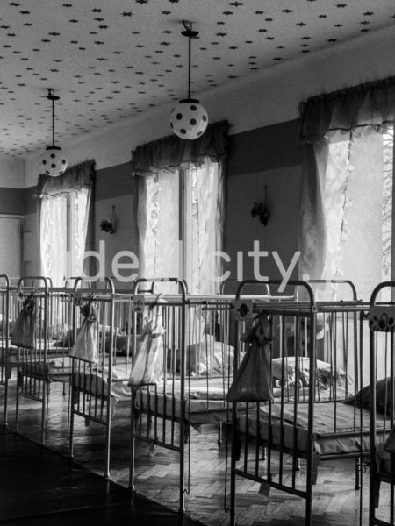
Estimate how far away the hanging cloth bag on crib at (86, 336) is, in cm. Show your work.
Endpoints: (89, 300), (89, 363)
Real span ≈ 37.5 cm
Apparent span = 363 − 300 = 63 px
Focal length ≈ 770 px
Depth = focal length × real span ÷ apparent span = 770 × 37.5 ÷ 63 = 458.3 cm
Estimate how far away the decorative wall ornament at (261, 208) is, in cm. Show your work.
Endpoints: (263, 188), (268, 224)
Real span ≈ 30.4 cm
Apparent span = √((268 − 263)² + (224 − 188)²) = 36 px
Depth = focal length × real span ÷ apparent span = 770 × 30.4 ÷ 36 = 650.2 cm
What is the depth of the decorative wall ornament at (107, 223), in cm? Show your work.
Endpoints: (112, 205), (112, 234)
Real span ≈ 33.5 cm
Apparent span = 234 − 205 = 29 px
Depth = focal length × real span ÷ apparent span = 770 × 33.5 ÷ 29 = 889.5 cm
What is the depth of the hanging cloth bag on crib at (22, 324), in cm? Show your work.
Endpoints: (30, 293), (23, 348)
Real span ≈ 38.7 cm
Apparent span = √((30 − 23)² + (348 − 293)²) = 55 px
Depth = focal length × real span ÷ apparent span = 770 × 38.7 ÷ 55 = 541.8 cm
